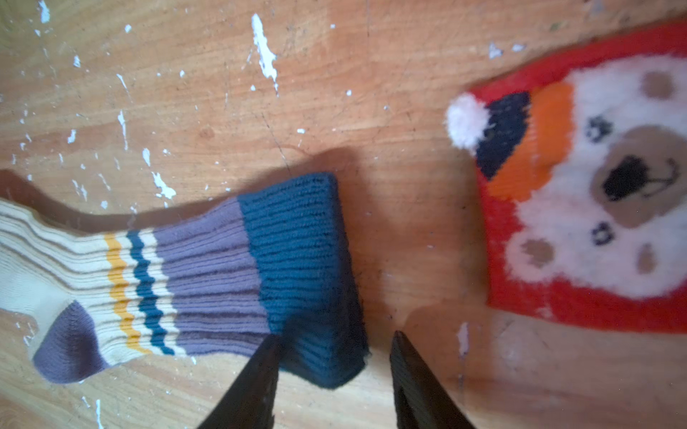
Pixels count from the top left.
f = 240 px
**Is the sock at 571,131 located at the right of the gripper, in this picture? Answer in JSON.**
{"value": true}

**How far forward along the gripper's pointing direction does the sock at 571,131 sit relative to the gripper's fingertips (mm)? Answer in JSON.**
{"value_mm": 5}

